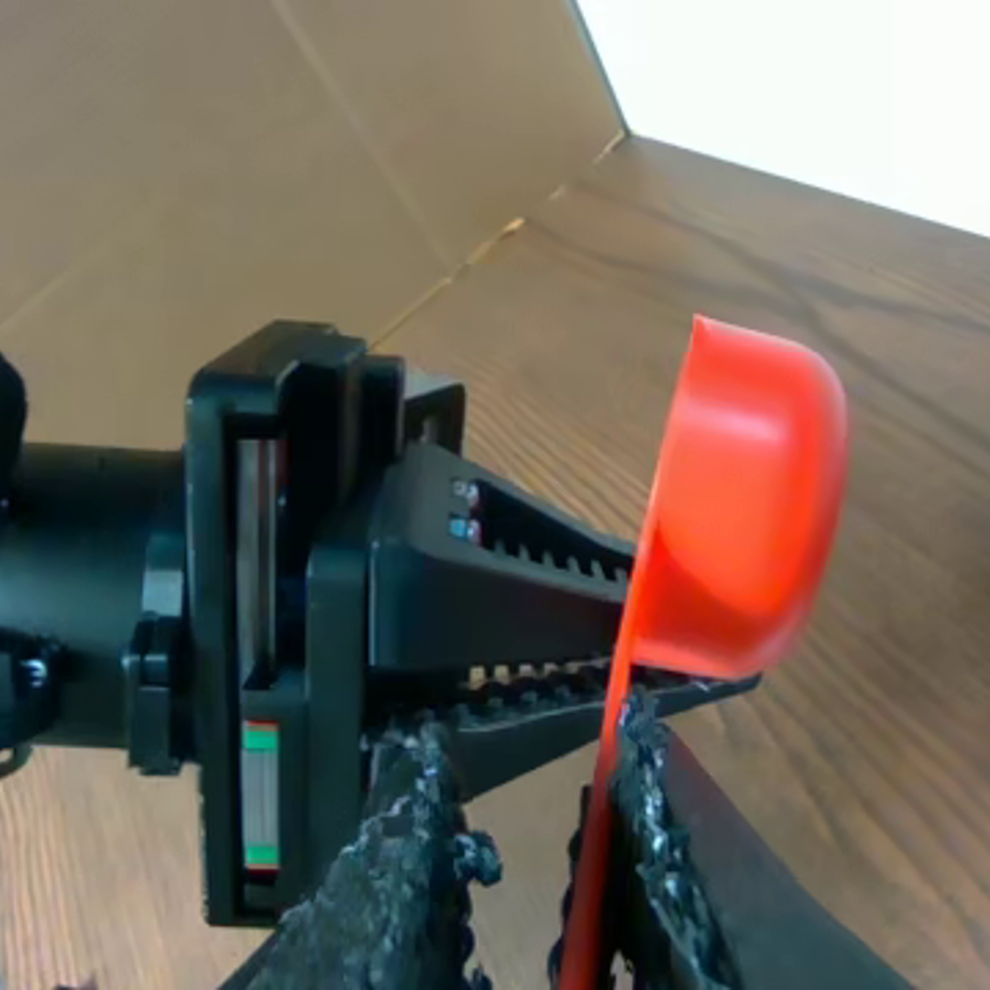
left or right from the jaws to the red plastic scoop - Right
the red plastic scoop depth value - 13.9 centimeters
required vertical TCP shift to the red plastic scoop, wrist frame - Up 1.8 centimeters
